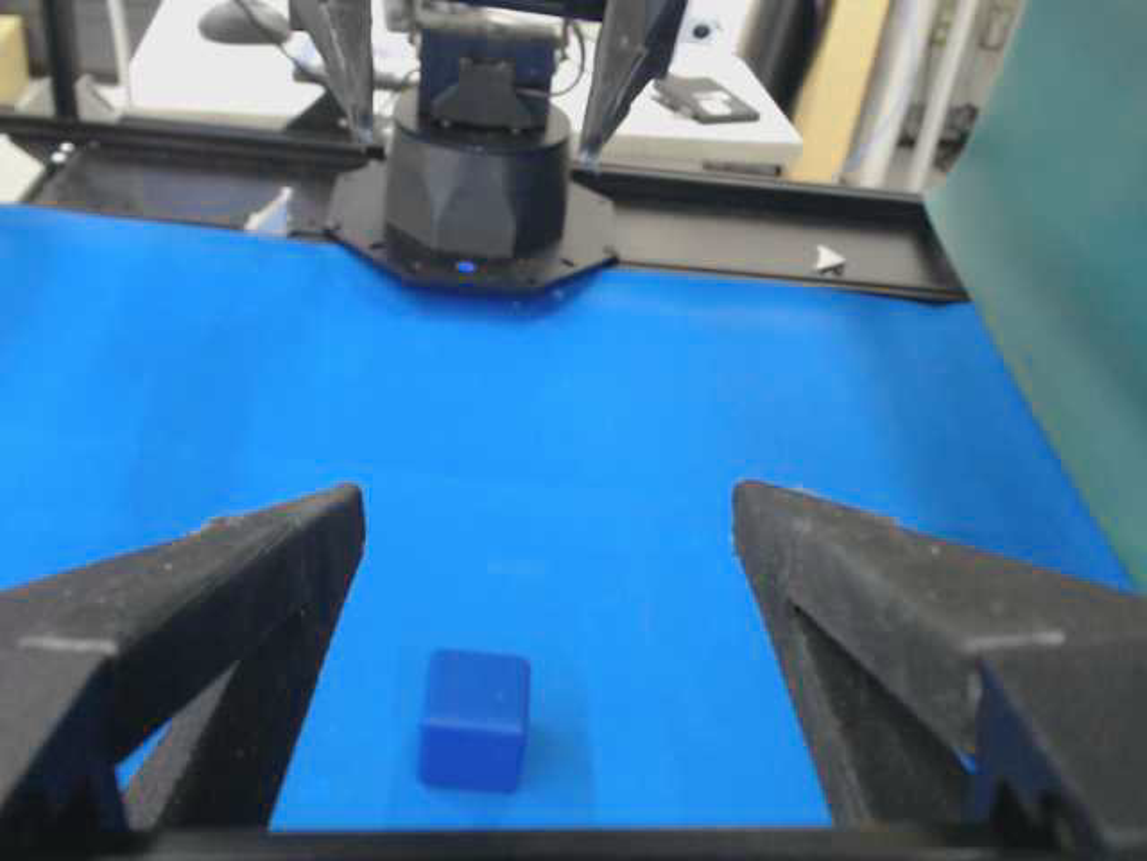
**Question:** Ignore everything else; how wide is the block? Roughly is fine.
**Answer:** 4 cm

**Question:** Looking at this photo, what's the depth of the block? Roughly is fine.
**Answer:** 43 cm

